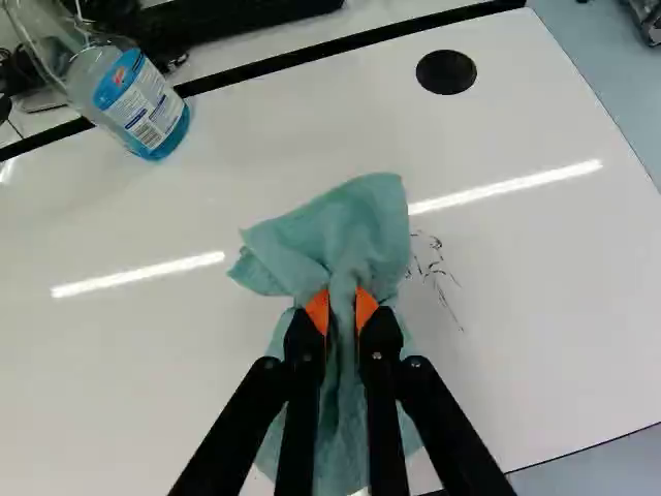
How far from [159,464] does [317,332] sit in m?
0.306

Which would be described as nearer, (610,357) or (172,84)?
(610,357)

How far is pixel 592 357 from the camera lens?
25.5 centimetres

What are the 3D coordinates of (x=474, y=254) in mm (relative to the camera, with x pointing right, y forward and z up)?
(163, 296, 3)

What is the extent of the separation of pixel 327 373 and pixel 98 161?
0.515 m

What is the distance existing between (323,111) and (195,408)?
16.94 inches

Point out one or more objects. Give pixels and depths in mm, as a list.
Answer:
- bottle (156, 116): 334 mm

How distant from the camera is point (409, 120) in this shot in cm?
35.5

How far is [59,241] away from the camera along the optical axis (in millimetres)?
357

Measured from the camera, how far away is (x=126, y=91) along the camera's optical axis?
0.291 meters

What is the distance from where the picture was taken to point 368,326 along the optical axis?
12.0 cm

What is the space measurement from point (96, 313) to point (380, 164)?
43.1 centimetres

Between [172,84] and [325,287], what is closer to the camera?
[325,287]

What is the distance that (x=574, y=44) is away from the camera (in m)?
1.228

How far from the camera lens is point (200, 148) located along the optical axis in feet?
1.237

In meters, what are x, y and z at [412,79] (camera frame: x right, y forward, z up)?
(0.112, 0.373, 0.273)

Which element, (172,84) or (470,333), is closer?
(470,333)

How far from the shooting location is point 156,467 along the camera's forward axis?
0.865ft
